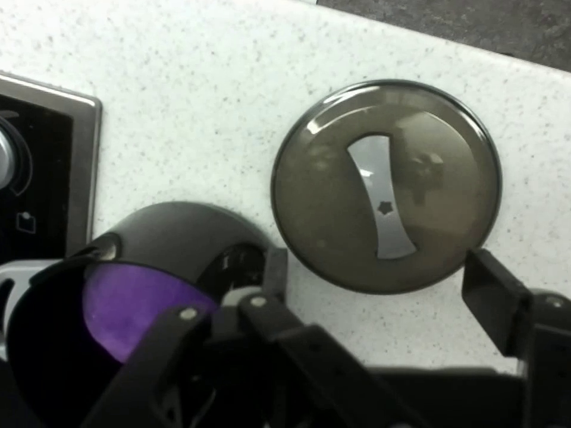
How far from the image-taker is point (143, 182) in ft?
0.777

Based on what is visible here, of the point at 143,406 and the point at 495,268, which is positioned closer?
the point at 143,406

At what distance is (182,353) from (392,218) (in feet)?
0.443

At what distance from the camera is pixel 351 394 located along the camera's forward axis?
0.258 ft

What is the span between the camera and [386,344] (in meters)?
0.256

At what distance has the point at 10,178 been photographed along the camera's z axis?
0.776ft

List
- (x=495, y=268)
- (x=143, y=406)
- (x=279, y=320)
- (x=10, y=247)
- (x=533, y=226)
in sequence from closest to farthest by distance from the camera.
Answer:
(x=143, y=406) → (x=279, y=320) → (x=495, y=268) → (x=533, y=226) → (x=10, y=247)

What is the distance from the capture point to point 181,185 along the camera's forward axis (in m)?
0.235

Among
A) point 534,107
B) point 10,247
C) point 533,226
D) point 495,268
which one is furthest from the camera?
point 10,247

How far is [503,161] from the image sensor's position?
0.208 meters

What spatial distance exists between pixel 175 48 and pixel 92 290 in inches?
4.73

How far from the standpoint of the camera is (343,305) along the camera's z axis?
0.818 feet

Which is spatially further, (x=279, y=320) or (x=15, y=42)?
(x=15, y=42)

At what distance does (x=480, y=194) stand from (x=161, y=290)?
0.155 metres

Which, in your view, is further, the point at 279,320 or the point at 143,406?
the point at 279,320

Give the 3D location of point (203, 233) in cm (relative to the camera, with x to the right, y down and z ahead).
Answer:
(-3.7, 0.9, 19.6)

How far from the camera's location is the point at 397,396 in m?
0.077

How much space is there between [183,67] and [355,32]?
0.083 m

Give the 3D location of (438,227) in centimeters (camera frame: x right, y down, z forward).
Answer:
(7.6, 0.7, 21.7)

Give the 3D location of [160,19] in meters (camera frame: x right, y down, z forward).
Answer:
(-0.058, -0.091, 0.205)

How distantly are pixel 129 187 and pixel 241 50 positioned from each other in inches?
3.77

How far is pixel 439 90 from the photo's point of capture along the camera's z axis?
19.7 centimetres

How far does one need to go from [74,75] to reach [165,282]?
0.118m
